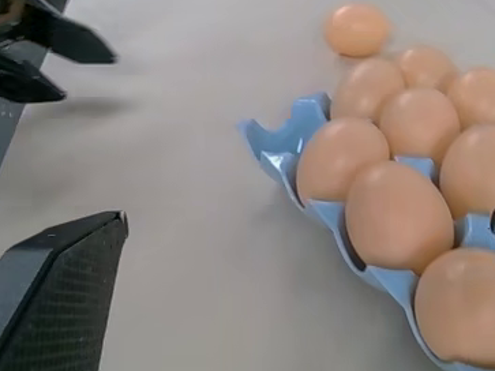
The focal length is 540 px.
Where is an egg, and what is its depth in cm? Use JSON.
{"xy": [397, 217], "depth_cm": 20.8}
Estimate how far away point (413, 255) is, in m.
0.205
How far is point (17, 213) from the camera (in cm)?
29.7
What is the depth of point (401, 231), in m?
0.206
